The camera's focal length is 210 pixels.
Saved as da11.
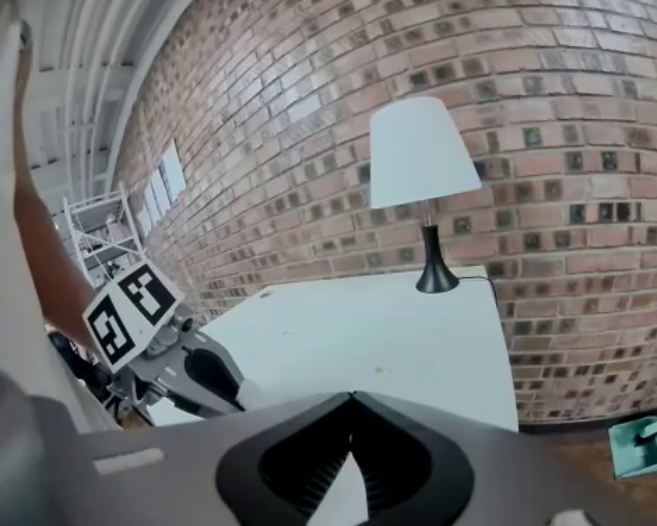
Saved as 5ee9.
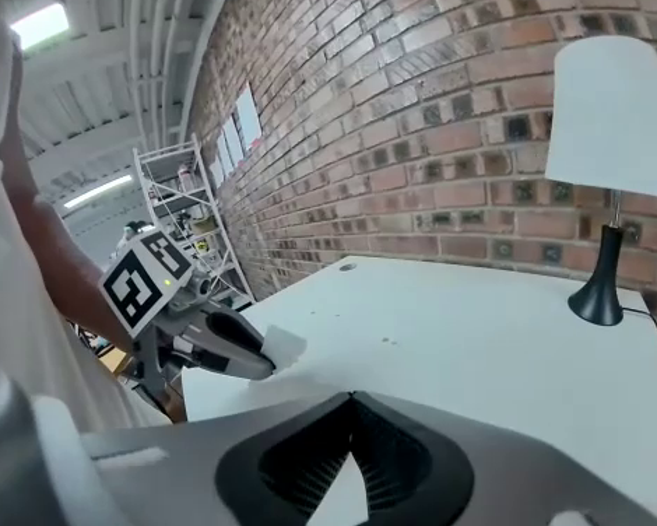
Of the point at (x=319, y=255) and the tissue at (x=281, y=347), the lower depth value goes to the tissue at (x=281, y=347).
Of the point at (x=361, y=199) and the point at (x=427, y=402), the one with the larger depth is the point at (x=361, y=199).
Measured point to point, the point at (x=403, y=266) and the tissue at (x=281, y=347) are 42.2 centimetres apart.
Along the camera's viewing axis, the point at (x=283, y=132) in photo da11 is 63.4 centimetres out.
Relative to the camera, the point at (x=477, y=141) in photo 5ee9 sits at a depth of 33.8 centimetres.
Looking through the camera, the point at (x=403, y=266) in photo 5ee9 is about 54.5 centimetres away.
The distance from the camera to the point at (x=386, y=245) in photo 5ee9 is 63.1 centimetres.
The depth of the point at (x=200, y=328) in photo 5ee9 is 19.3 centimetres.
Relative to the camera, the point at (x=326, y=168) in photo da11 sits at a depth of 60.3 centimetres.
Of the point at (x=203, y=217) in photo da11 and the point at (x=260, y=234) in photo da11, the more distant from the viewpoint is the point at (x=203, y=217) in photo da11.
